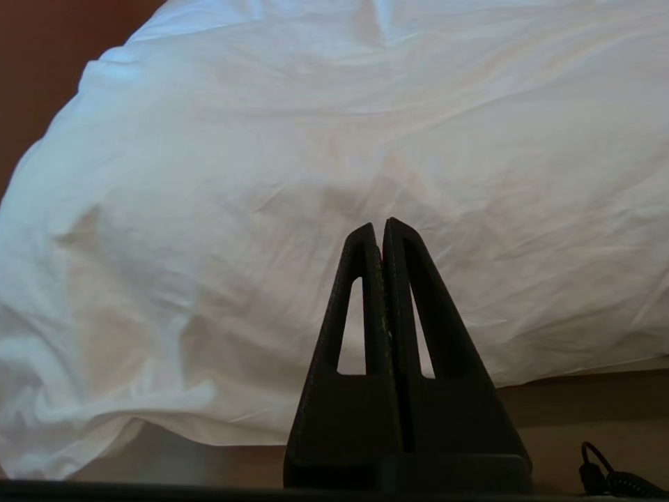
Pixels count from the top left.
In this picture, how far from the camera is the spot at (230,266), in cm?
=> 37.0
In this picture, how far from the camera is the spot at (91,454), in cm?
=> 38.4
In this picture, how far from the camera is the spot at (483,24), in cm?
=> 55.2
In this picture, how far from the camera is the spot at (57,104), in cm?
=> 165.4
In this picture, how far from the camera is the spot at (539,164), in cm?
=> 36.6
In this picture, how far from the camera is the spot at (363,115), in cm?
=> 42.3
